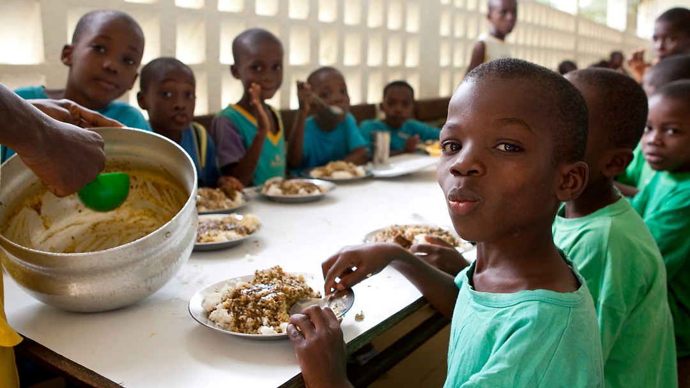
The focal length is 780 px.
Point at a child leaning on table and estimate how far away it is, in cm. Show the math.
Location: (251, 113)
Endpoints: (247, 184), (258, 28)
Size in the image = √((258 - 247)² + (184 - 28)²) = 156 px
Actual size ≈ 44.5 cm
Depth = focal length × actual size / size in the image = 780 × 44.5 / 156 = 222.5 cm
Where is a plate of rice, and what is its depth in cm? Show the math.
Location: (253, 302)
Endpoints: (191, 316), (321, 286)
Size in the image = √((321 - 191)² + (316 - 286)²) = 133 px
Actual size ≈ 19.1 cm
Depth = focal length × actual size / size in the image = 780 × 19.1 / 133 = 112.0 cm
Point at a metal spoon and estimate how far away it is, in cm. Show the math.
Location: (329, 301)
Endpoints: (290, 307), (354, 299)
Size in the image = √((354 - 290)² + (307 - 299)²) = 64 px
Actual size ≈ 9.5 cm
Depth = focal length × actual size / size in the image = 780 × 9.5 / 64 = 115.8 cm
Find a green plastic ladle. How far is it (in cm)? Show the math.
Location: (105, 191)
Endpoints: (81, 201), (128, 181)
Size in the image = √((128 - 81)² + (201 - 181)²) = 51 px
Actual size ≈ 8.4 cm
Depth = focal length × actual size / size in the image = 780 × 8.4 / 51 = 128.5 cm
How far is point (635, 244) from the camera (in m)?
1.19
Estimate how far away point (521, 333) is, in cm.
92.0
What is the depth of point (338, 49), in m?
2.97
